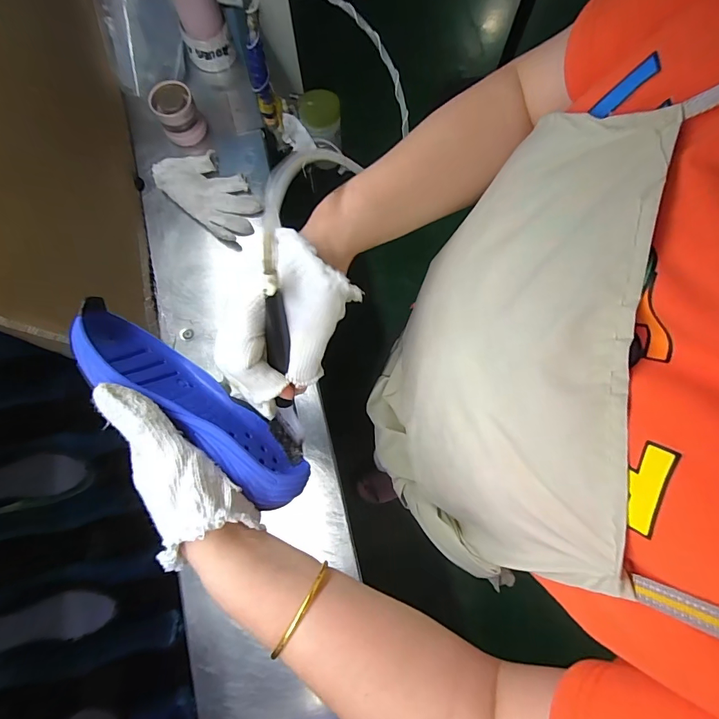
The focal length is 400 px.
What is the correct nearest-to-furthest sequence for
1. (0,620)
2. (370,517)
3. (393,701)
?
(393,701)
(0,620)
(370,517)

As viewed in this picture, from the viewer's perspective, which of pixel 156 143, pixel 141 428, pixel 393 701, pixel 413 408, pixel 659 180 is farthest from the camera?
pixel 156 143

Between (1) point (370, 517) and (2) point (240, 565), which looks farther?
(1) point (370, 517)

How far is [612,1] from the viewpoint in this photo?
22.9 centimetres

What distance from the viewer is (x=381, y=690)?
0.736ft

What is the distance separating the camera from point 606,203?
175mm

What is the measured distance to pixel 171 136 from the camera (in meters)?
0.663

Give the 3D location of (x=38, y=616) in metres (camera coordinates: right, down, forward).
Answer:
(-0.433, 0.346, 0.544)

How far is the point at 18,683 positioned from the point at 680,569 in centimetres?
79.7

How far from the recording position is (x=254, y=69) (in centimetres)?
58.5

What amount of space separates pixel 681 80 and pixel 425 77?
1883 millimetres

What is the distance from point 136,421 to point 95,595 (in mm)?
496

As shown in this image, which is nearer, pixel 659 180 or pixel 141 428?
pixel 659 180

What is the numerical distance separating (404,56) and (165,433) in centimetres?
183.6

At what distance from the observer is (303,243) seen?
0.256 meters

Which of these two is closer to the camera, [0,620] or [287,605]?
[287,605]

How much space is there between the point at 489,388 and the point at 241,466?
177 millimetres

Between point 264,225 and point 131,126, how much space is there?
0.308m

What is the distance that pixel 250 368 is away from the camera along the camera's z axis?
26.7cm

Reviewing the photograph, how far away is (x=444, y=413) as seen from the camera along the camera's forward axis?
0.252m

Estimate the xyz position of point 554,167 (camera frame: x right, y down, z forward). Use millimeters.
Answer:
(100, -98, 206)

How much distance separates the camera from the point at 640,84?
0.181 m

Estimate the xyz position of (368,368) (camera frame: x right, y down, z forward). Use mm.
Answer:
(25, 25, 1159)
